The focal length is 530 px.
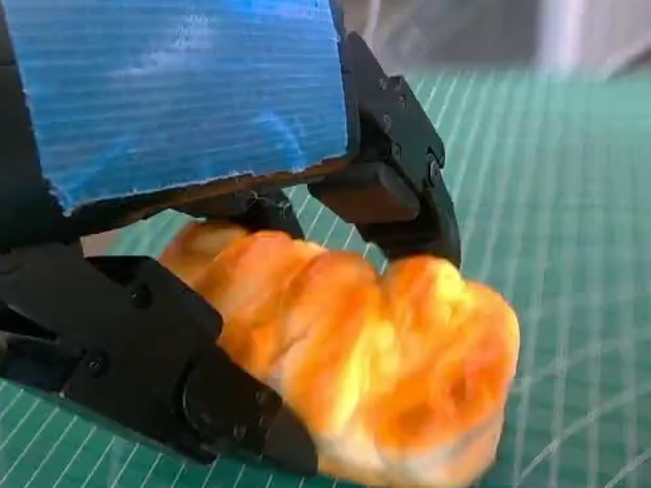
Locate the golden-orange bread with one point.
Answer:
(362, 364)

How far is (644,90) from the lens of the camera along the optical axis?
26.3 centimetres

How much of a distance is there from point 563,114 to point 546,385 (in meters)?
0.161

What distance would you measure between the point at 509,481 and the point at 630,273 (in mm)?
90

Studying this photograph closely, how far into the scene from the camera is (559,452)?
0.456 feet

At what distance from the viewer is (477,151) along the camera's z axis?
25.0cm

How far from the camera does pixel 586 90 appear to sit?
0.273 m

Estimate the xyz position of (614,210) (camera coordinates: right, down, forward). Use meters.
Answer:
(0.115, -0.013, 0.203)

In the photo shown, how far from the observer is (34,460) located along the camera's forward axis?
17.2 cm

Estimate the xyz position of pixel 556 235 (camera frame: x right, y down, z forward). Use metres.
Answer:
(0.090, -0.003, 0.200)

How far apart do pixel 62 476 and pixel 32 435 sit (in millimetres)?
23

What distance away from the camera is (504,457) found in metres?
0.141

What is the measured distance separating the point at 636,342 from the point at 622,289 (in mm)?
23

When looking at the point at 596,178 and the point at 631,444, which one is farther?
the point at 596,178

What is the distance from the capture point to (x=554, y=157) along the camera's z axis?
0.775 ft

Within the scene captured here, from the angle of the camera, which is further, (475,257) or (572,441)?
(475,257)

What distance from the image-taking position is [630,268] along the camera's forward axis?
18.1 cm
